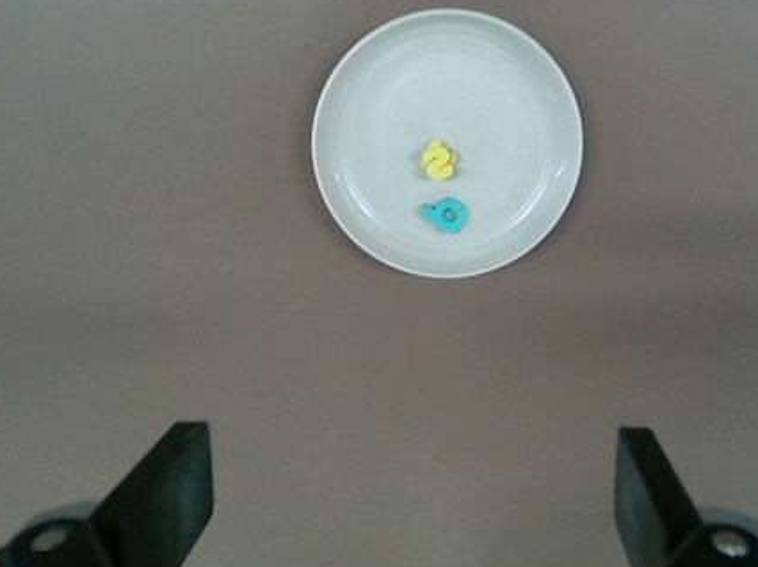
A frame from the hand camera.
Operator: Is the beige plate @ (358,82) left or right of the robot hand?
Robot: The answer is left.
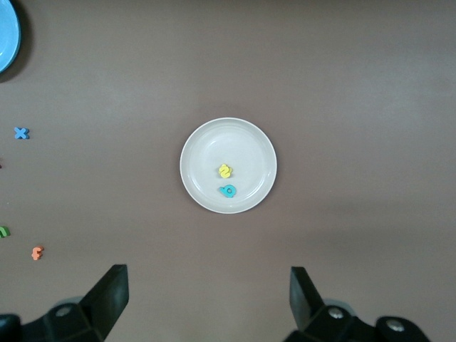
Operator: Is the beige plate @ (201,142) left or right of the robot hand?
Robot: The answer is left.
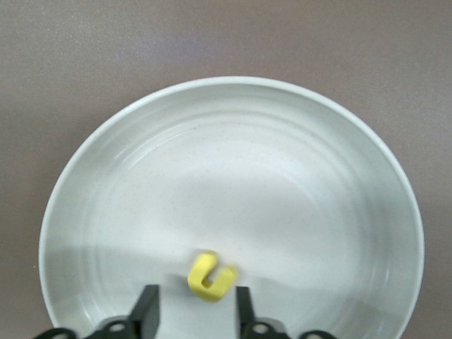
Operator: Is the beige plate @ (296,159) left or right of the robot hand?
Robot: The answer is right.
